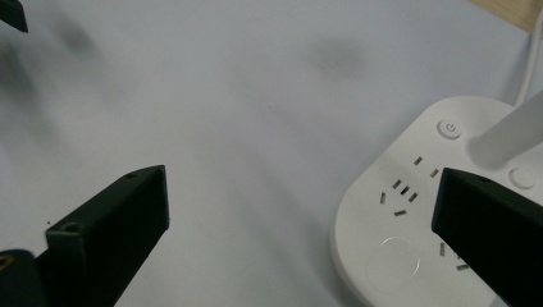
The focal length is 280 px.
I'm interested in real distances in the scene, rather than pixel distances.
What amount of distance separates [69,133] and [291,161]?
0.205 m

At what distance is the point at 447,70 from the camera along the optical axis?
0.837ft

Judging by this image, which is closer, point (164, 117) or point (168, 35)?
point (164, 117)

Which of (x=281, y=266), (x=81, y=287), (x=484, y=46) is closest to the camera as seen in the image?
(x=81, y=287)

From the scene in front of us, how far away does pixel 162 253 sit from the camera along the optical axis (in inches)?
8.02

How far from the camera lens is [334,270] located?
19.1cm

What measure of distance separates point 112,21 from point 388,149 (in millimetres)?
325

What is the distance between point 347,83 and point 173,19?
205 mm

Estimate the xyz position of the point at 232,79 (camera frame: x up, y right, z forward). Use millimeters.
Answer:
(70, -37, 267)

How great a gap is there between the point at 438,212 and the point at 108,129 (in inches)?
10.38

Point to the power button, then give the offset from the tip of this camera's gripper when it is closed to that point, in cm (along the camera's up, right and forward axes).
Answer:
(451, 128), offset (2.4, 12.0, 8.5)

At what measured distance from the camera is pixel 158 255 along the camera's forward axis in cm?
20.3

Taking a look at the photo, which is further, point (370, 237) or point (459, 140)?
point (459, 140)

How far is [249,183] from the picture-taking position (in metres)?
0.222

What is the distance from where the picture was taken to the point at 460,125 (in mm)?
200

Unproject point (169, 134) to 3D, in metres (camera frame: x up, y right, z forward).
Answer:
(0.016, -0.090, 0.246)

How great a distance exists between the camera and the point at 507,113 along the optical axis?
0.204 m

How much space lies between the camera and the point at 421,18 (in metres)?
0.285
